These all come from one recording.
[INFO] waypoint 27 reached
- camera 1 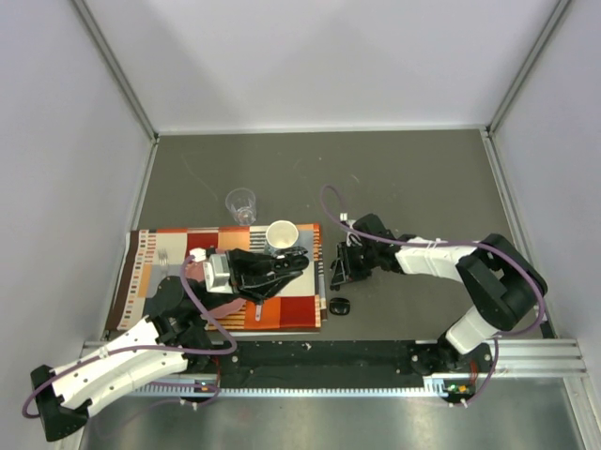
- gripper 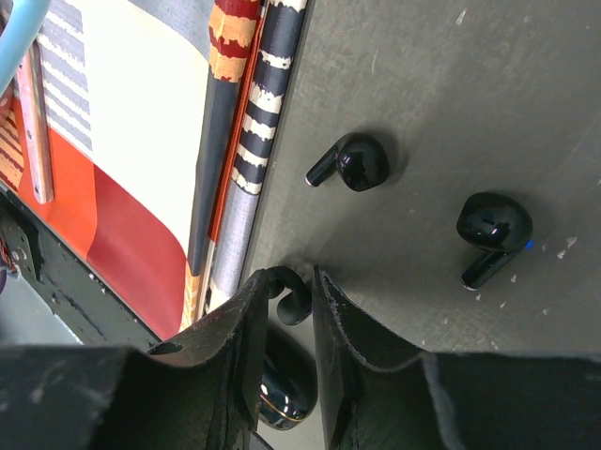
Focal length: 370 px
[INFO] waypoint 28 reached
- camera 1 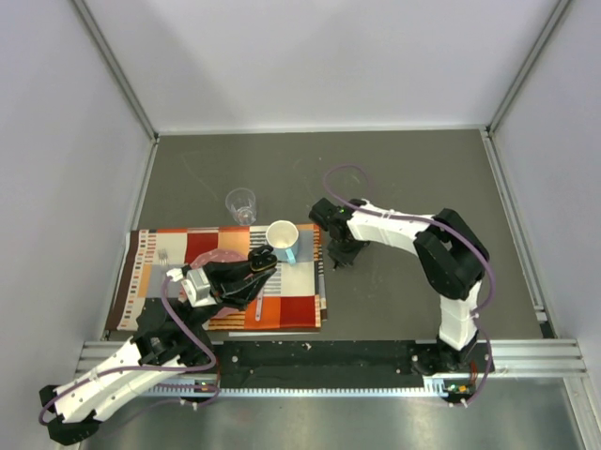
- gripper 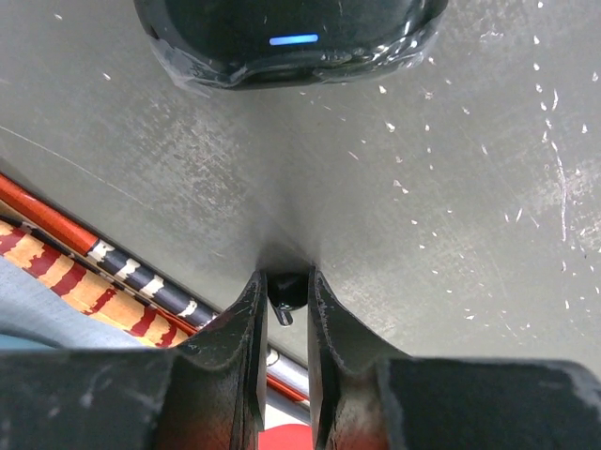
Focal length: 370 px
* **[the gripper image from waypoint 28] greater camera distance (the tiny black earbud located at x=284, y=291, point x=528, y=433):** The tiny black earbud located at x=284, y=291
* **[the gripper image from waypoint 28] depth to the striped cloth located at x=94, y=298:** 13.5 cm
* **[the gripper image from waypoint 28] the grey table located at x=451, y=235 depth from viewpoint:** 13.7 cm
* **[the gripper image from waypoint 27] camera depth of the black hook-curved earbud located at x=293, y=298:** 15.3 cm
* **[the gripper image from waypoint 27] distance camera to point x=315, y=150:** 12.7 cm
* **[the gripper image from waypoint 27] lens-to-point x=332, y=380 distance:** 8.4 cm
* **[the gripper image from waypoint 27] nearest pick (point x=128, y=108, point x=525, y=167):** Point x=525, y=167
